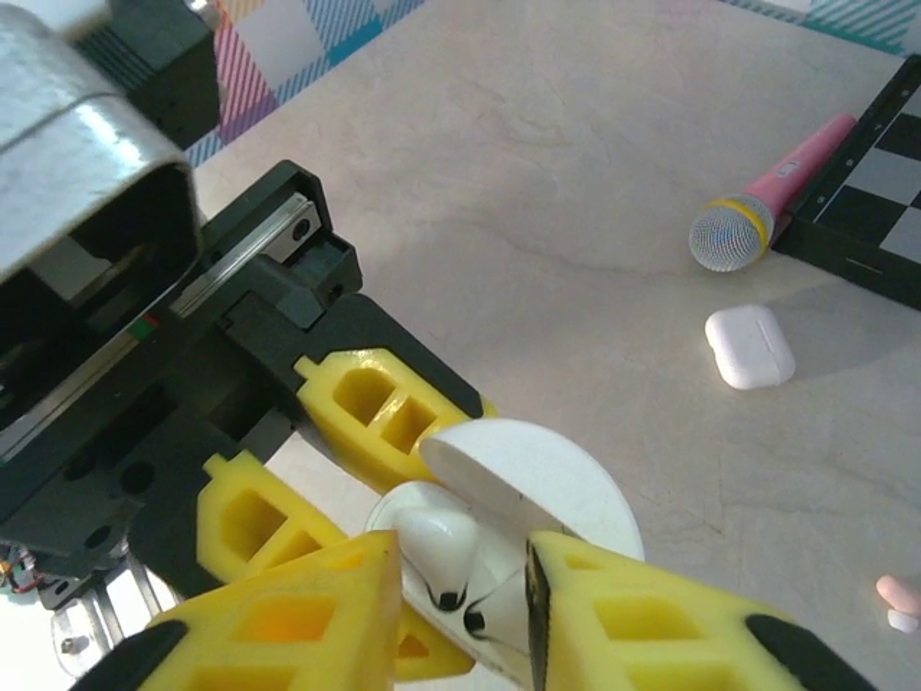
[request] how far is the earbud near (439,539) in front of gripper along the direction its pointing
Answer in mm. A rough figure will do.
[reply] About 8 mm.
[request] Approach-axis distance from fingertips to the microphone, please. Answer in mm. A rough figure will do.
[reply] Close to 312 mm.
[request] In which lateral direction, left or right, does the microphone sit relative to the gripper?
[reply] Should be right.
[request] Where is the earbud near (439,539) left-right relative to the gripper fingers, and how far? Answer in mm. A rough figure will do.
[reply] 4 mm to the left, approximately.
